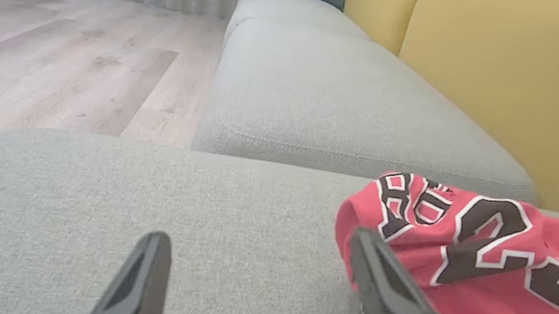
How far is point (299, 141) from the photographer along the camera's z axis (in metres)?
0.689

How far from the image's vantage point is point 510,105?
3.108 ft

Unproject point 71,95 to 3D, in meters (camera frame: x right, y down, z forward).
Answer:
(-0.724, -0.212, 1.582)

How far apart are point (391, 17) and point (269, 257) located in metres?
1.683

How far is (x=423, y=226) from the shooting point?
0.781ft

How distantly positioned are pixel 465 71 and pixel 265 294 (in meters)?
1.035

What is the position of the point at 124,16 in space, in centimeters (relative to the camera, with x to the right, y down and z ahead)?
(-101.6, -91.9, 305.1)

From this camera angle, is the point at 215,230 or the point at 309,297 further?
the point at 215,230

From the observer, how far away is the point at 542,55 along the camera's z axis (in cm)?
89.2

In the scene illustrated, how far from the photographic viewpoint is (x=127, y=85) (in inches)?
70.69

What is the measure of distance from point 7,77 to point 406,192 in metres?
1.737

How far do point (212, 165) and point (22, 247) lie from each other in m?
0.211

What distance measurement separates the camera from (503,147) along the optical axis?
93.3 cm

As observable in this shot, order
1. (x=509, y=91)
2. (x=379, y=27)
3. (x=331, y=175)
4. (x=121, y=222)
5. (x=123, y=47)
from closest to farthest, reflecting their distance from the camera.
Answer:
1. (x=121, y=222)
2. (x=331, y=175)
3. (x=509, y=91)
4. (x=379, y=27)
5. (x=123, y=47)

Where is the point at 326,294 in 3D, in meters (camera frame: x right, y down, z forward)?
(0.032, 0.094, 0.306)

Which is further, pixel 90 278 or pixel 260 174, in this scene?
pixel 260 174

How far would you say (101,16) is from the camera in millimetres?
2886

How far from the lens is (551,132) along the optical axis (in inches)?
31.91

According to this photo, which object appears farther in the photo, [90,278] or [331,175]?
[331,175]

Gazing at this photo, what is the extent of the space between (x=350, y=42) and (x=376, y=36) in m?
0.565

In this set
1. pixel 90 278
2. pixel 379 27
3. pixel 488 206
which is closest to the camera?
pixel 488 206

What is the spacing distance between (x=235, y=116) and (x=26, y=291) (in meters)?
0.495

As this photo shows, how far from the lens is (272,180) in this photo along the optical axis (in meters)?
0.458
